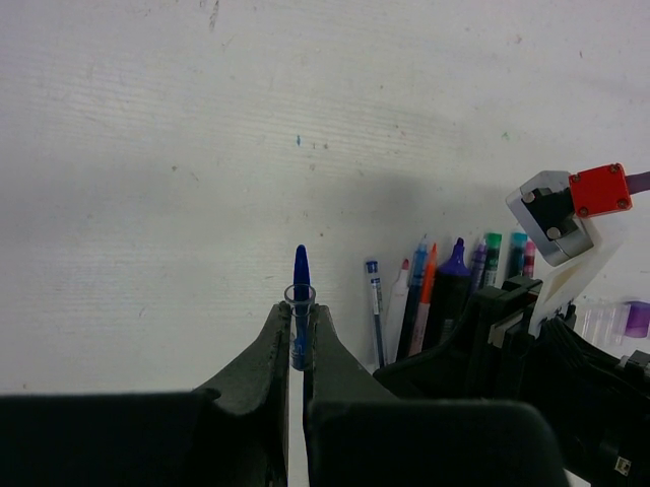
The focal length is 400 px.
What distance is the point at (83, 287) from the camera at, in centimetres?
23.1
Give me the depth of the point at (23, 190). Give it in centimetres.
21.3
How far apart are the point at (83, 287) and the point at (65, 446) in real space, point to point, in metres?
0.236
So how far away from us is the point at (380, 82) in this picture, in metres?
0.259
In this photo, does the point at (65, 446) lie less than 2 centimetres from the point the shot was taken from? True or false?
false
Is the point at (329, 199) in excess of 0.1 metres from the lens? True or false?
true
